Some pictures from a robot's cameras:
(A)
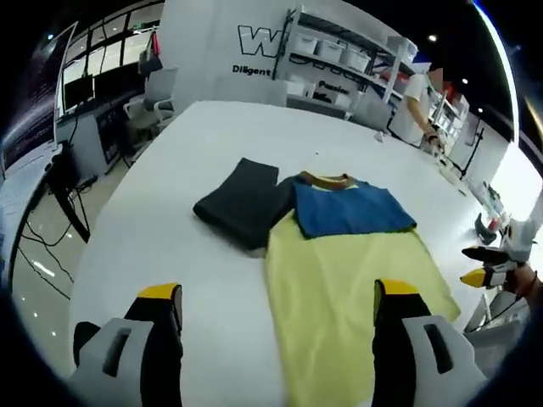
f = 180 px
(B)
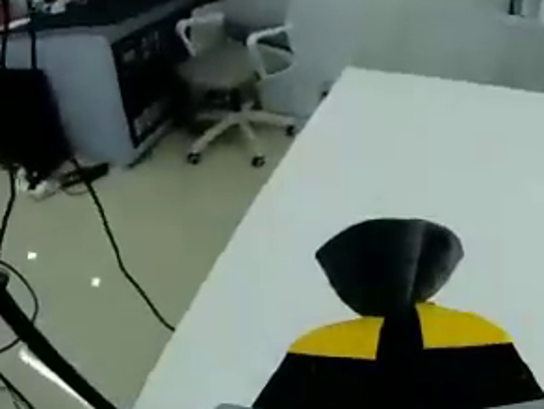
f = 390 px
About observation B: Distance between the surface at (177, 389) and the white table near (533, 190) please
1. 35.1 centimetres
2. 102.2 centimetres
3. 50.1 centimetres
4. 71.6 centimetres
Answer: 3
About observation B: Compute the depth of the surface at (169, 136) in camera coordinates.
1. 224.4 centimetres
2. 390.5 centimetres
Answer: 1
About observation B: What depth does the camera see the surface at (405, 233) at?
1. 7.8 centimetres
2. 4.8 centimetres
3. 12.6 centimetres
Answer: 3
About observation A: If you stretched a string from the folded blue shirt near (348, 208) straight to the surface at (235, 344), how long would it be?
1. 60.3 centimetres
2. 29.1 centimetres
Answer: 2
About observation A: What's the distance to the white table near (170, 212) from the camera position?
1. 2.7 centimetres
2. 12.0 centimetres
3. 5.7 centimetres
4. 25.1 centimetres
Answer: 4
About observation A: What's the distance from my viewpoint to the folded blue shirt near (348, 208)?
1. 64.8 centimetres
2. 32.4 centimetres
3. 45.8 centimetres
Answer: 2
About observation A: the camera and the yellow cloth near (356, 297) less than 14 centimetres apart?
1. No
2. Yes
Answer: 1
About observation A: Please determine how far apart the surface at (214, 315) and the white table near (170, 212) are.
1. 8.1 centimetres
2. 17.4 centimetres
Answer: 2
